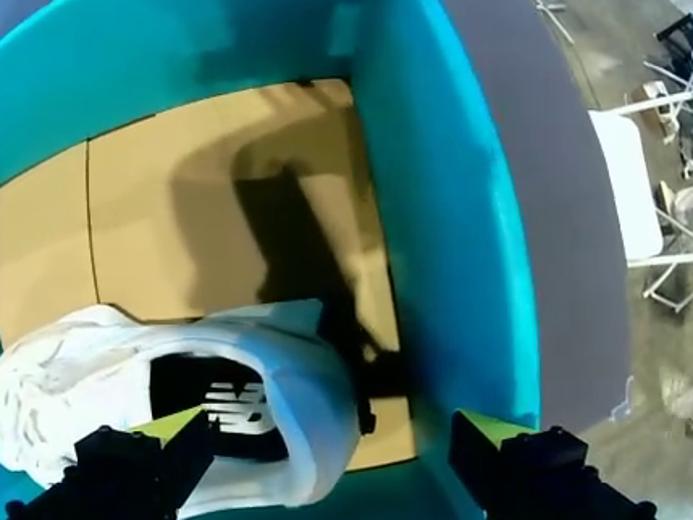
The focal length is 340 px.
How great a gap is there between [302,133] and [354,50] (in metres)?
0.068

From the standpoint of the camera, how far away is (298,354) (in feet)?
0.429

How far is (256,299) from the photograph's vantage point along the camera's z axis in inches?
8.32

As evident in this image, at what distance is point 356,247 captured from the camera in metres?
0.219

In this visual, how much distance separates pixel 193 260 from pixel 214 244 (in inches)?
0.71

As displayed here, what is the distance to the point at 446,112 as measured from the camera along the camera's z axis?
0.336 feet

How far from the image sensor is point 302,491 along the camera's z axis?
8.7 cm

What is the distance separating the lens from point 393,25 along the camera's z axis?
12.0 cm

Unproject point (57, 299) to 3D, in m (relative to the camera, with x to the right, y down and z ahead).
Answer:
(-0.228, 0.027, 0.197)

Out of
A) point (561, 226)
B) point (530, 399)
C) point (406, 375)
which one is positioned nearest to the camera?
point (530, 399)

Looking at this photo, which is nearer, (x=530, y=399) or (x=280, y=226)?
(x=530, y=399)

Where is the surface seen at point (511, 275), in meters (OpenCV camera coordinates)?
(0.045, 0.004, 0.086)

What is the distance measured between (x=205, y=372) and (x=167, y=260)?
0.275 feet

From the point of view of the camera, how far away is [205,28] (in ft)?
0.481

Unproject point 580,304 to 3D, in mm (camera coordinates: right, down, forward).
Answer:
(199, 34, 239)

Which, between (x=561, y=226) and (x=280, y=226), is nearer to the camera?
(x=280, y=226)

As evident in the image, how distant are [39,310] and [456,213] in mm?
306

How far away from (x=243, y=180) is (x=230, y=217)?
0.026 metres

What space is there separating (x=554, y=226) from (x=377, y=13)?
0.206 metres

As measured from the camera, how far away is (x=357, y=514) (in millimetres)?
158

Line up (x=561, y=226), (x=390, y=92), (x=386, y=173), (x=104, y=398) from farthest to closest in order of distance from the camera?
1. (x=561, y=226)
2. (x=386, y=173)
3. (x=390, y=92)
4. (x=104, y=398)

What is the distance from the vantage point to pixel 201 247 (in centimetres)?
21.1

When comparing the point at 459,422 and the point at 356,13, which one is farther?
the point at 356,13
